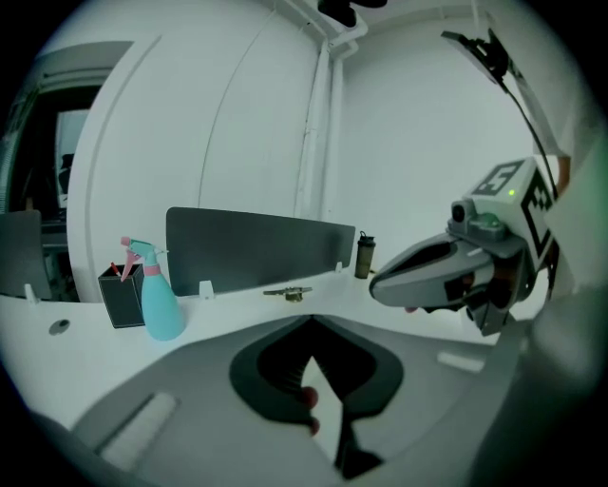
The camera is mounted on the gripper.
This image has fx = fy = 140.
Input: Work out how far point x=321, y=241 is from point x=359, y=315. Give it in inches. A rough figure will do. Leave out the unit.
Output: 13
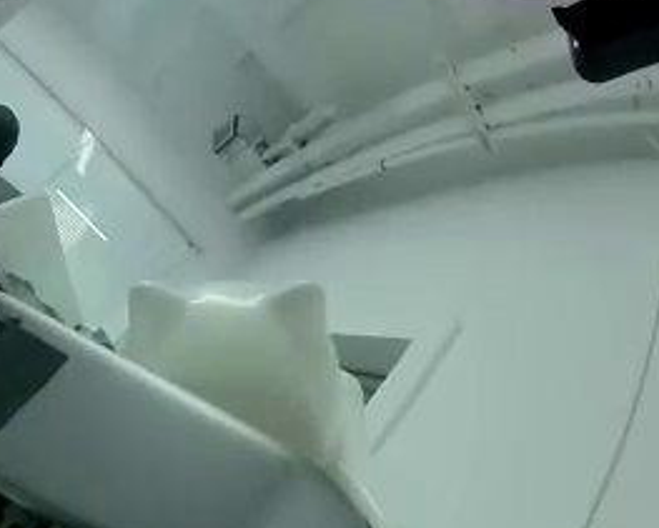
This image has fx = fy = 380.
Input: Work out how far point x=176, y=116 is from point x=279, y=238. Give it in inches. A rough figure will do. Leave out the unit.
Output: 46
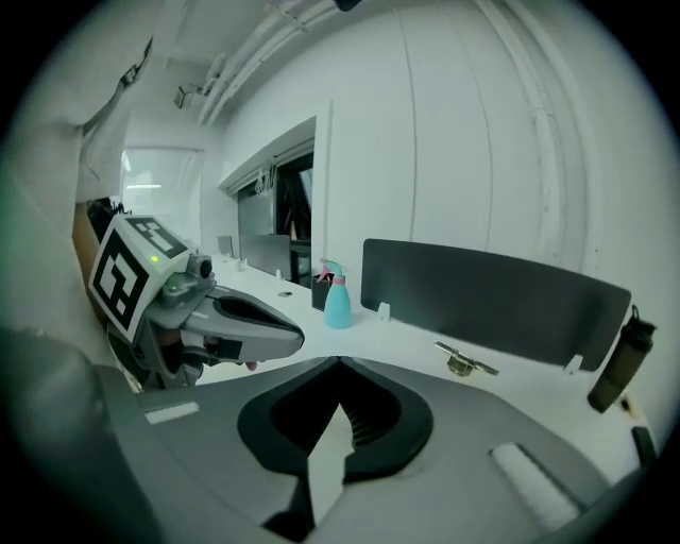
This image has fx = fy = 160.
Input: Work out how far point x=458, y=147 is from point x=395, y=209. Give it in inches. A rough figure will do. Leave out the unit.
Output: 14
